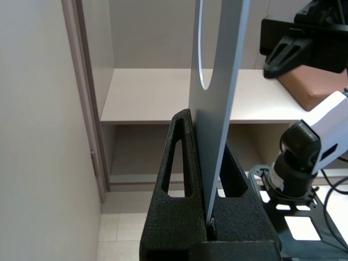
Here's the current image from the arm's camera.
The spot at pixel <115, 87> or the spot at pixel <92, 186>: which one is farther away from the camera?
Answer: the spot at pixel <115, 87>
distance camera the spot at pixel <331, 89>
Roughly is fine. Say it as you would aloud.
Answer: one thousand ninety millimetres
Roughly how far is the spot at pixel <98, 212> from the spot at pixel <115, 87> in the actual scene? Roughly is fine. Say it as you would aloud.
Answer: five hundred forty-five millimetres
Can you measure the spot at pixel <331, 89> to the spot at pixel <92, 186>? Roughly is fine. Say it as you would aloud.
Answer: one thousand forty-three millimetres
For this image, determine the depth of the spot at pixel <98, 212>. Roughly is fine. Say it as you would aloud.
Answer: one thousand seventeen millimetres
